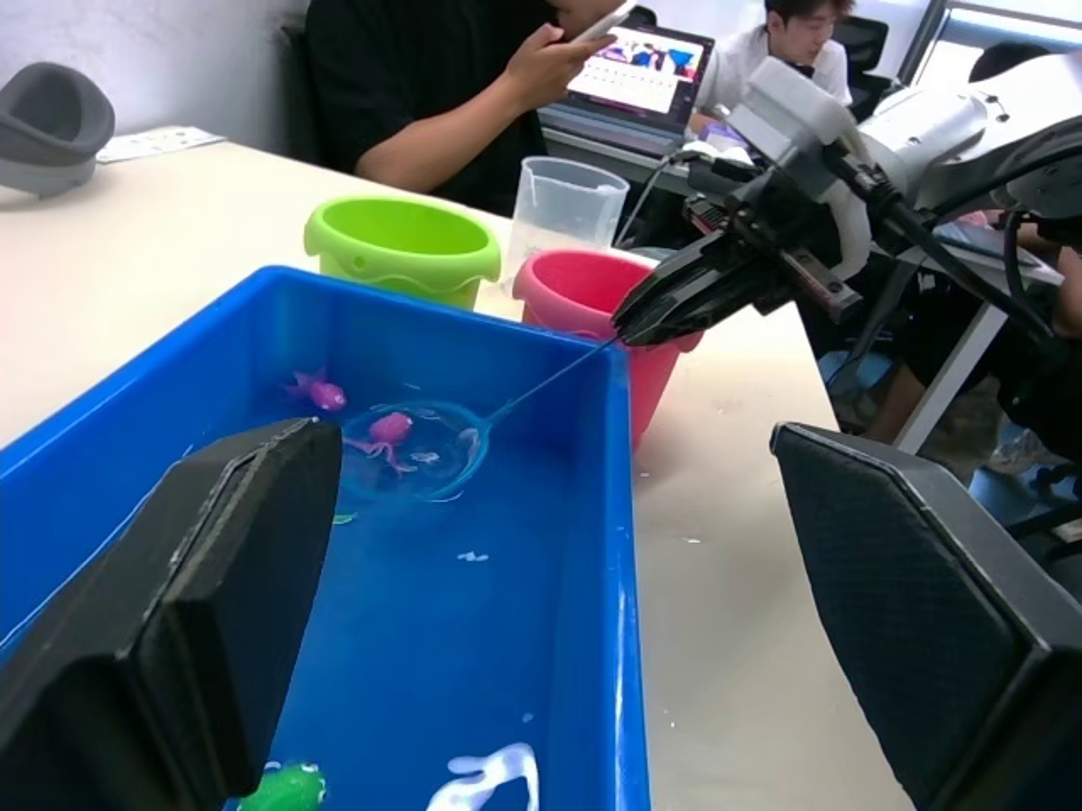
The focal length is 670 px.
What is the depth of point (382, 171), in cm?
92.2
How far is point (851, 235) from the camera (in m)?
0.290
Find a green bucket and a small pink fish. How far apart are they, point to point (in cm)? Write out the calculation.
Green bucket: at (359, 249), depth: about 36.5 cm
Small pink fish: at (328, 397), depth: about 34.7 cm
Difference across the image: about 8.3 cm
Depth difference = 36.5 - 34.7 = 1.8 cm
Total distance = sqrt(difference across the image^2 + depth difference^2) = sqrt(8.3^2 + 1.8^2) = 8.5 cm
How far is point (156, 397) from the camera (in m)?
0.259
